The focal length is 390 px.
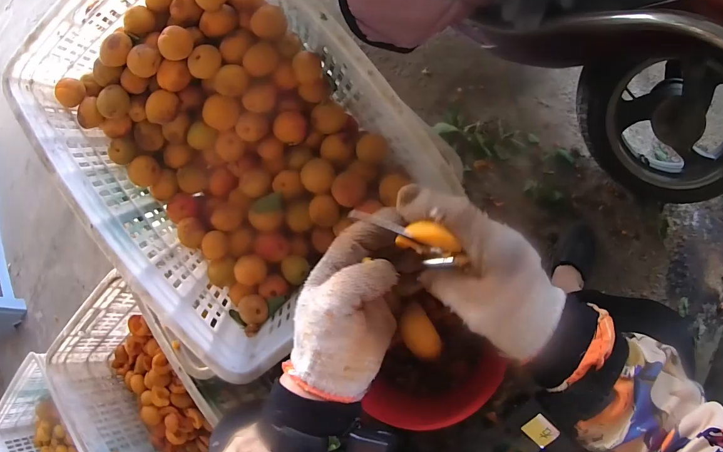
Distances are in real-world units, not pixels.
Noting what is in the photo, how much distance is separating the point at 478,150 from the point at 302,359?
2.255 feet

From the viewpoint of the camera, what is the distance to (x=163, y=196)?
0.550 meters

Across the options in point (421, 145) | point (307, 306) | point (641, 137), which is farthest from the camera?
point (641, 137)

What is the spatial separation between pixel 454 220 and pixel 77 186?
42.4 cm

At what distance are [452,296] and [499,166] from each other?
0.624m

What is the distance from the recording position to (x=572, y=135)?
76.7 cm

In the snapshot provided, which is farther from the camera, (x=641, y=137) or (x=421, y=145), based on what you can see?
(x=641, y=137)

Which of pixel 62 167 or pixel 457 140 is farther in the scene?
pixel 457 140

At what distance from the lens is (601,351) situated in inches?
8.79

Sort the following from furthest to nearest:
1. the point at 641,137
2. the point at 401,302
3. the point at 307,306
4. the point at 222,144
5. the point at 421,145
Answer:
1. the point at 641,137
2. the point at 222,144
3. the point at 421,145
4. the point at 401,302
5. the point at 307,306

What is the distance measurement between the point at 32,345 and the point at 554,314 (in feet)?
5.053

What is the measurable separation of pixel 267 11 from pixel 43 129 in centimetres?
32.9

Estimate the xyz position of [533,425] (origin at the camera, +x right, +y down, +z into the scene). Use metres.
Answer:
(0.141, 0.159, 0.257)

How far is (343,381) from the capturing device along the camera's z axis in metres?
0.262

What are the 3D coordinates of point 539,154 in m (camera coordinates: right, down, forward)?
(0.391, -0.154, 0.764)

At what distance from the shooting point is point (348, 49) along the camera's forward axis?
0.368m

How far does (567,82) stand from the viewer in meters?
0.806

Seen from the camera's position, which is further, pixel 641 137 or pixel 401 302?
pixel 641 137

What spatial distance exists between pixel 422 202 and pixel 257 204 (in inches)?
13.26

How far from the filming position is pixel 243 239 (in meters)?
0.558

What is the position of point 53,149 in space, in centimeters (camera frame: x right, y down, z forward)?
(-37.7, -9.6, 35.3)

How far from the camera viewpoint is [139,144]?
0.507 m

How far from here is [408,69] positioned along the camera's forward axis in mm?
888
